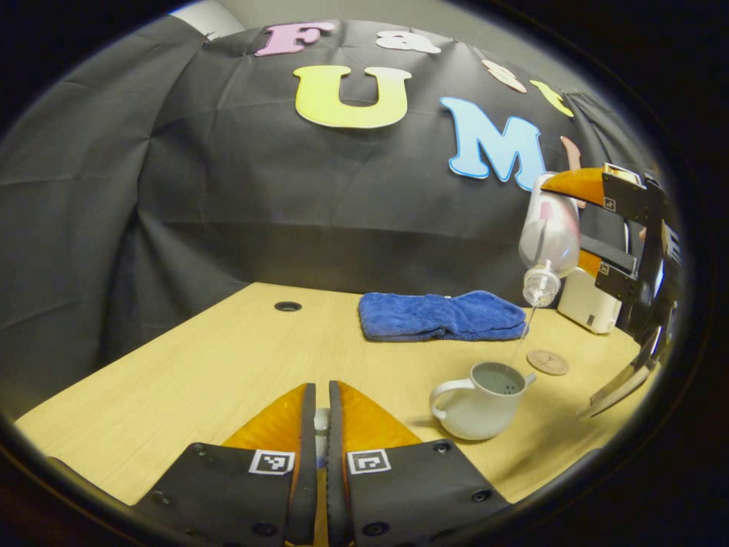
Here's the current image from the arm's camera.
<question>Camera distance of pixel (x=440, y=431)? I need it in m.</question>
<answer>approx. 0.190 m</answer>
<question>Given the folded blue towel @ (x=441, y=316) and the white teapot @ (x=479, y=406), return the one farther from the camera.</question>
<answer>the folded blue towel</answer>
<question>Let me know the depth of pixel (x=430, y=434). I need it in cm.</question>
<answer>approx. 18.5 cm</answer>
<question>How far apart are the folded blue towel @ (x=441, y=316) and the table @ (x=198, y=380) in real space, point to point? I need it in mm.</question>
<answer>approx. 399 mm</answer>
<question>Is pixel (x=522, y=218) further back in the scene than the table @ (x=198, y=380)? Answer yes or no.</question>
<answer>yes</answer>
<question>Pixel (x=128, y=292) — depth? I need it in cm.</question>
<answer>approx. 51.8 cm</answer>
